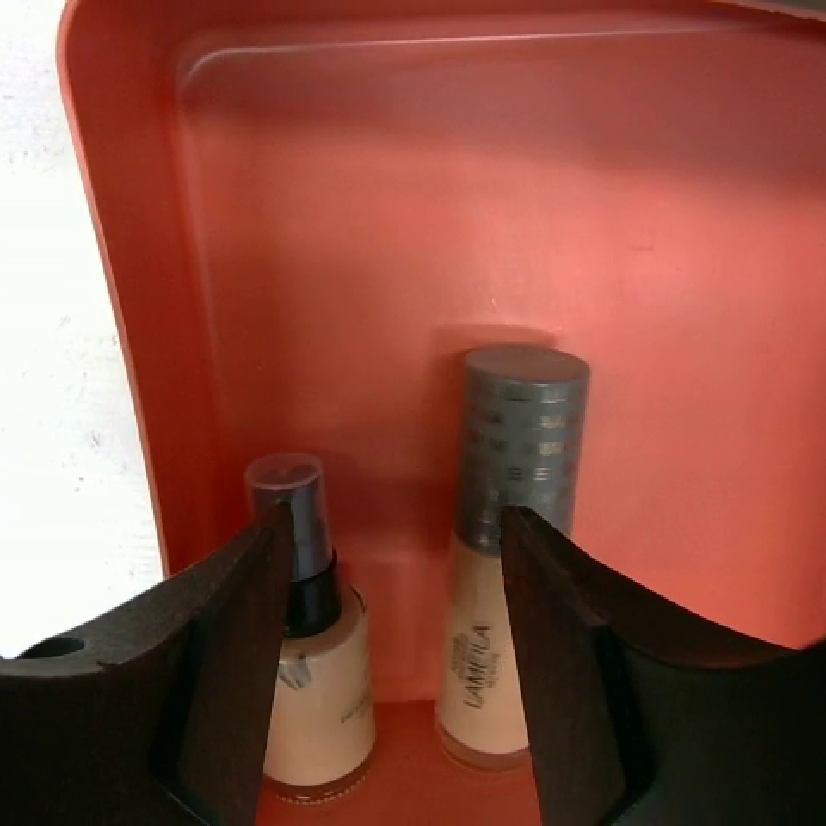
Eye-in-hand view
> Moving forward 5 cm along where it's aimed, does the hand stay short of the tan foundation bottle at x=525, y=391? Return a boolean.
False
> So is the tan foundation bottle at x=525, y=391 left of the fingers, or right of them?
Right
